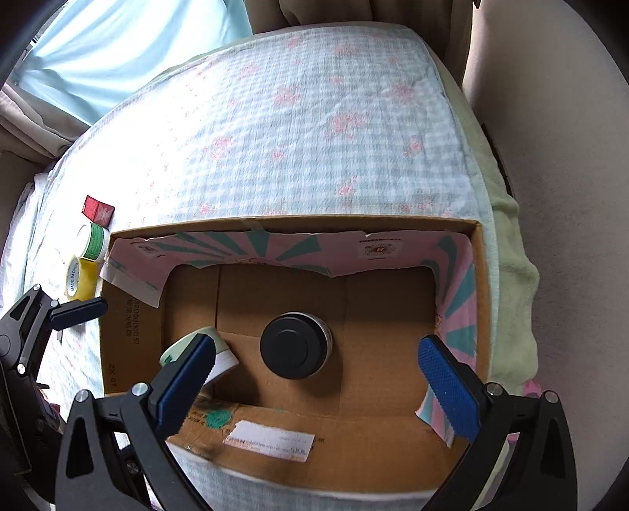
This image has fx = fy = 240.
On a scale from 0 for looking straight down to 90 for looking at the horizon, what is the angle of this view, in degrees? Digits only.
17
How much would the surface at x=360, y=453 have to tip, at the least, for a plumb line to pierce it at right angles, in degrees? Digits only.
77
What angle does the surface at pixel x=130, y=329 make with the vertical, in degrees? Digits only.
8
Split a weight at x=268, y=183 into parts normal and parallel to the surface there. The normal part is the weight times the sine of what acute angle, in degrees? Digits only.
90
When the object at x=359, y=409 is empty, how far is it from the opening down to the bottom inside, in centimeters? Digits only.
10
